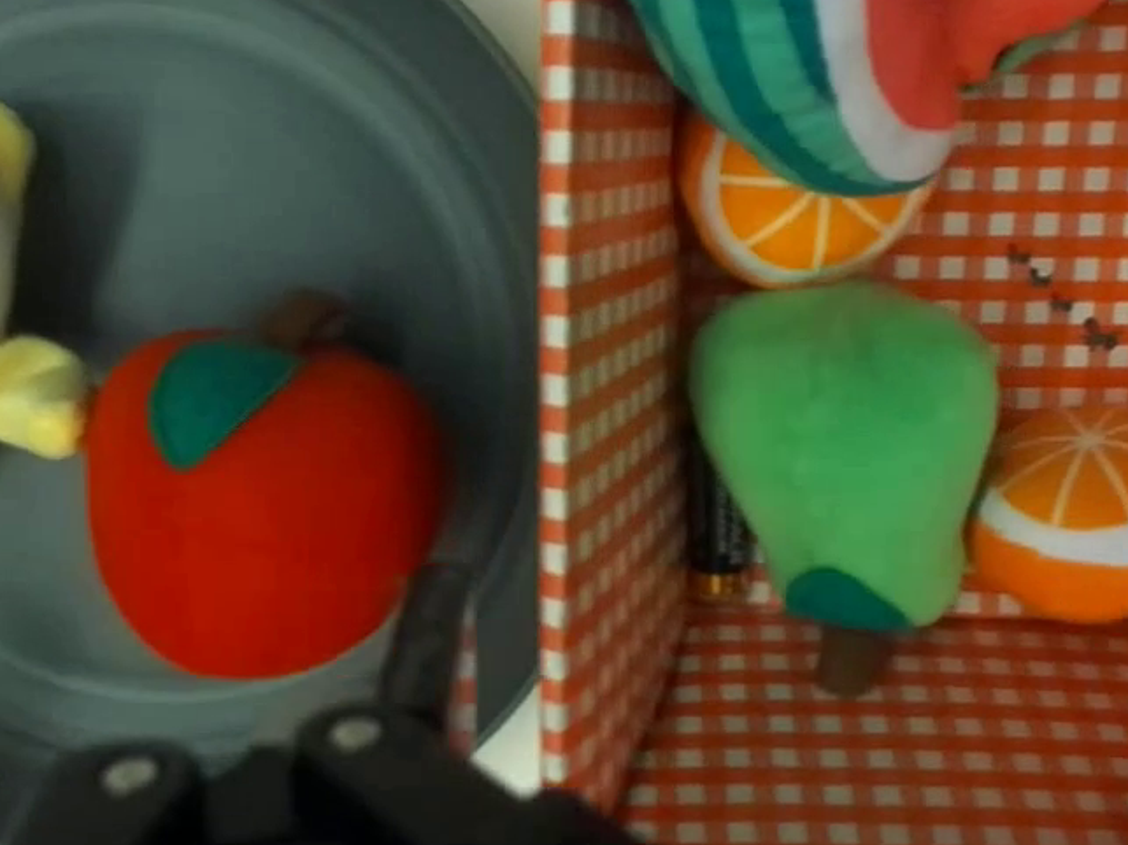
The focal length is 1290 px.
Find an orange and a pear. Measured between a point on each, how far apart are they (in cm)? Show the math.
Orange: at (1099, 526), depth ≈ 27.6 cm
Pear: at (842, 439), depth ≈ 26.7 cm
Gap in the image plane ≈ 6.0 cm
Depth gap = 27.6 − 26.7 = 0.9 cm
Straight-line distance = √(gap in the image plane² + depth gap²) = √(6.0² + 0.9²) = 6.1 cm
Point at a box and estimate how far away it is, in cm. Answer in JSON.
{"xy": [607, 439], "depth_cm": 25.6}
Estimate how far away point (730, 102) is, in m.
0.224
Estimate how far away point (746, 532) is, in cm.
33.0
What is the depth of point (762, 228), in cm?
27.8
